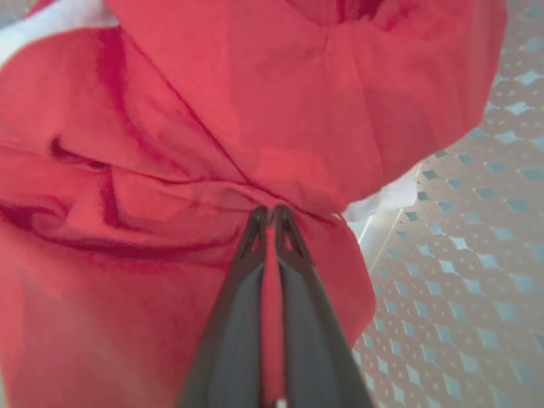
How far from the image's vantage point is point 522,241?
9.6 cm

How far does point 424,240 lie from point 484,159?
0.153ft

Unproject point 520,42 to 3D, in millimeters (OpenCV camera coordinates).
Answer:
(93, -61, 96)

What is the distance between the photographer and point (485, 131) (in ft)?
0.37

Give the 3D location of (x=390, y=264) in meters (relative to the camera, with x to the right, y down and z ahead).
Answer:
(0.067, 0.035, 0.157)

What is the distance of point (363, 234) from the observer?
166 mm

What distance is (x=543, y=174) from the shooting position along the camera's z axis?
0.09 m

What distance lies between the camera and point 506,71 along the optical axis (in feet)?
0.34

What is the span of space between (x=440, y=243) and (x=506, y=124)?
0.06 metres

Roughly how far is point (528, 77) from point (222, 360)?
137mm

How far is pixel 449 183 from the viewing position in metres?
0.13

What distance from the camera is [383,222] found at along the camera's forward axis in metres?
0.16

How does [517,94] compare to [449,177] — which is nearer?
[517,94]

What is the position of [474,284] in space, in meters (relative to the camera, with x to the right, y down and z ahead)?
(0.083, 0.033, 0.111)

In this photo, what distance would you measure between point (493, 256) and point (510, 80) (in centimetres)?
7.0

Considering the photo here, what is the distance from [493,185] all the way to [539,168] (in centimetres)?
1.7

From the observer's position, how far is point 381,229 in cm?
16.2

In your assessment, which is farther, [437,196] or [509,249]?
[437,196]

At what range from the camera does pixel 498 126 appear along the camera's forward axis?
0.11 metres

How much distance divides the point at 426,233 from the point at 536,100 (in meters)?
0.07
